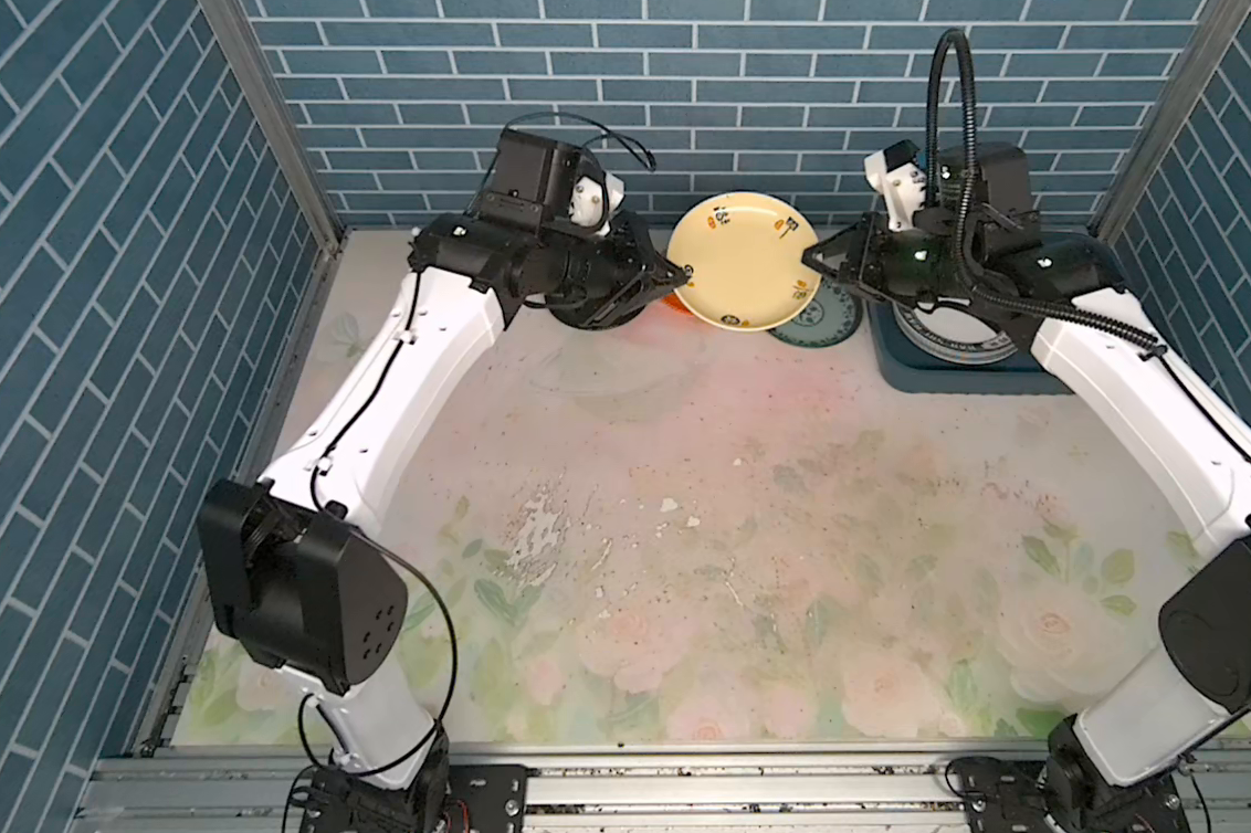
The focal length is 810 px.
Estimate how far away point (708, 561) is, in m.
0.909
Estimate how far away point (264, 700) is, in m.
0.821
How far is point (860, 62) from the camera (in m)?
1.060
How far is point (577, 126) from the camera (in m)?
1.143
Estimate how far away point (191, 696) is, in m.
0.824
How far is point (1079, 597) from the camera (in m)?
0.894
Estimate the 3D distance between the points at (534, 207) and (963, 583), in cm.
63.2
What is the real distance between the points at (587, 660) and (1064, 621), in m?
0.508
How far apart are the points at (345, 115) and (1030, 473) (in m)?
1.022
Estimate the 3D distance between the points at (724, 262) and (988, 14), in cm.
50.5
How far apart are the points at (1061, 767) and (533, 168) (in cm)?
64.5
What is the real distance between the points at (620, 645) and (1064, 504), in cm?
54.1
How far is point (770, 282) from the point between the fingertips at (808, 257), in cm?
4.4
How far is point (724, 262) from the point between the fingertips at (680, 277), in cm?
4.7
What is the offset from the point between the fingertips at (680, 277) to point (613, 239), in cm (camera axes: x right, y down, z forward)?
-5.8, -3.2, -7.7
